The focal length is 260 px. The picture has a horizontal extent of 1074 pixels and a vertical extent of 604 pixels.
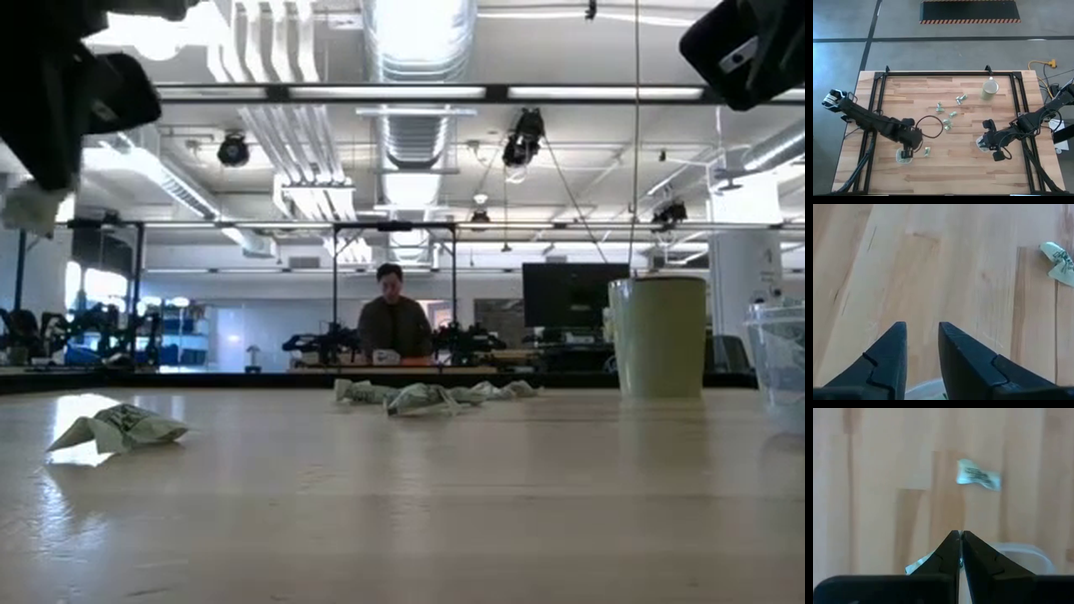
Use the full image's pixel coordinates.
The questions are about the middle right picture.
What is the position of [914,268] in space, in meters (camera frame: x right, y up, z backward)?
(-0.033, 0.036, -0.287)

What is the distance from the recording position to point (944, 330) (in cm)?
10.2

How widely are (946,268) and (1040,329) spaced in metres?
0.12

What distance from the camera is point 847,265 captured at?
27.5 centimetres

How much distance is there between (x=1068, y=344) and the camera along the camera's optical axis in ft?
0.93

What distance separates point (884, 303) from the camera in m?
0.27

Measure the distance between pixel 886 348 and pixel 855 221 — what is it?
0.844 ft

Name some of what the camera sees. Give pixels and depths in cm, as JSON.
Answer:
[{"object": "sachets", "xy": [1063, 263], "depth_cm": 29.9}, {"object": "tabletop", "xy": [888, 243], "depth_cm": 29.2}]

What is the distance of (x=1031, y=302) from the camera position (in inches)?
11.61

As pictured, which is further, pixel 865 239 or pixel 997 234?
pixel 997 234

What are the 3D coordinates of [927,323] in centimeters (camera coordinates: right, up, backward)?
(-1.8, -2.1, -26.8)

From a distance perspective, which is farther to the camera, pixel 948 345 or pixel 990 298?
pixel 990 298

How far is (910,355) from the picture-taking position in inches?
10.02

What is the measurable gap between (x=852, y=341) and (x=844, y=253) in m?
0.10

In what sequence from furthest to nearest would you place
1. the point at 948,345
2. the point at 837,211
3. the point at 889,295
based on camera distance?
the point at 837,211, the point at 889,295, the point at 948,345

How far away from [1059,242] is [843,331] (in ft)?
0.87

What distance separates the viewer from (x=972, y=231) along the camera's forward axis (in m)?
0.32

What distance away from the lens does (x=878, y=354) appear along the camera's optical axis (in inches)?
2.92
